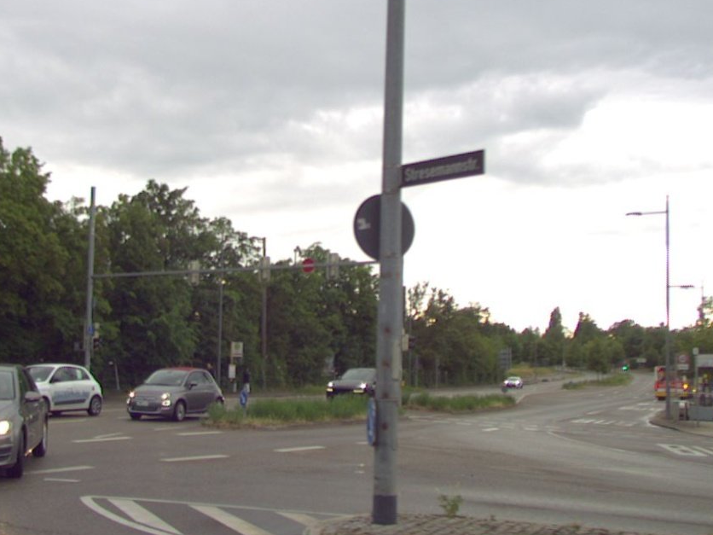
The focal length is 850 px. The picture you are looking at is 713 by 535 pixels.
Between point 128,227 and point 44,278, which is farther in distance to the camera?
point 128,227

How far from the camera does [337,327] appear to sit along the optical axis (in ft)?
253

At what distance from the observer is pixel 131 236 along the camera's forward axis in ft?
195

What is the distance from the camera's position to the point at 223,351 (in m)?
57.3

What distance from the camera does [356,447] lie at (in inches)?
651

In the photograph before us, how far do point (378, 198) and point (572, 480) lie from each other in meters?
6.49

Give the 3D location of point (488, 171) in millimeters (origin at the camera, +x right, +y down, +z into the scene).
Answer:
(1040, -754, 7267)

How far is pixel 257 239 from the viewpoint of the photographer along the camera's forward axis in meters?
68.8

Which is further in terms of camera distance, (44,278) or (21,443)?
(44,278)

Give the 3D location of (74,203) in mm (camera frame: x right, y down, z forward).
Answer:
(-15252, -3466, 44751)

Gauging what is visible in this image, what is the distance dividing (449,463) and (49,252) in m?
28.6

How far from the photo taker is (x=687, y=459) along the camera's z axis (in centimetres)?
1769

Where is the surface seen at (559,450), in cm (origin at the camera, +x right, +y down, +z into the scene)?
(408, 367, 1814)

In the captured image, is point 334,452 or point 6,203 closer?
point 334,452

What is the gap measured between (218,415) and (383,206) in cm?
1466

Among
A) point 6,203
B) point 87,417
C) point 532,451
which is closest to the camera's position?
point 532,451

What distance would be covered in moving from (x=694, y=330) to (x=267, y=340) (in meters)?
30.9

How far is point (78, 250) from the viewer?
138 feet

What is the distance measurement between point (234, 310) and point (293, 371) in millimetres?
13536

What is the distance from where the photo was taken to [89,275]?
44781mm

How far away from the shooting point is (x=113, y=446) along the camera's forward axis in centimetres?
1451

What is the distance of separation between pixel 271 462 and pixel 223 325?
144 ft

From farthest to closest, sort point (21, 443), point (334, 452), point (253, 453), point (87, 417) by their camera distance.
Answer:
1. point (87, 417)
2. point (334, 452)
3. point (253, 453)
4. point (21, 443)
